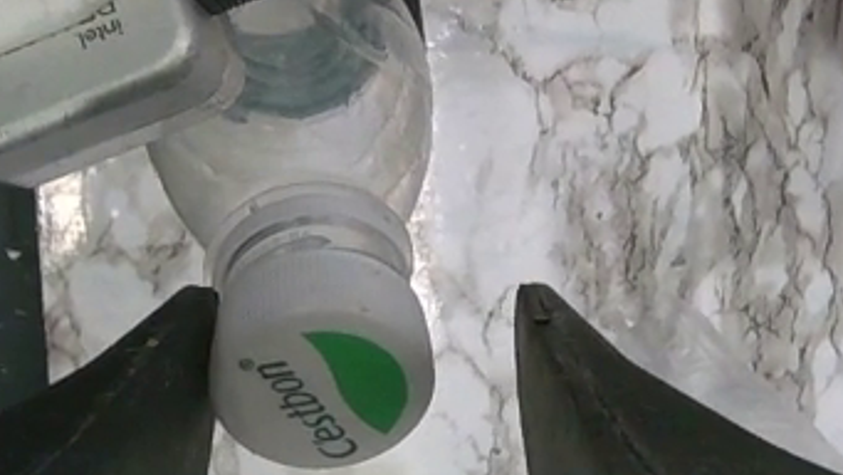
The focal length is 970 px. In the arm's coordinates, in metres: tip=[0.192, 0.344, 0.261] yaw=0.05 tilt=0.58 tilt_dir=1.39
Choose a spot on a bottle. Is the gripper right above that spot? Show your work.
Bottle: at (297, 181)
Going straight down, the gripper lands at: (367, 304)
Gap right in the image ≈ -0.009 m
Gap up in the image ≈ 0.017 m
Image right, in the arm's axes = (cos(yaw), sin(yaw)) = (cos(0.05), sin(0.05)) = (0.999, 0.050)
Image up, in the arm's axes = (-sin(yaw), cos(yaw)) = (-0.050, 0.999)
Move = gap right × image right + gap up × image up = -0.009 × (0.999, 0.050) + 0.017 × (-0.050, 0.999) = (-0.010, 0.017) m
Goal = tip + move = (0.192, 0.344) + (-0.010, 0.017) = (0.182, 0.361) m
Distance to move = √((-0.010)² + 0.017²) = 0.01972 m
Lined up (within 0.02 m)? 0.01972 < 0.02, so yes
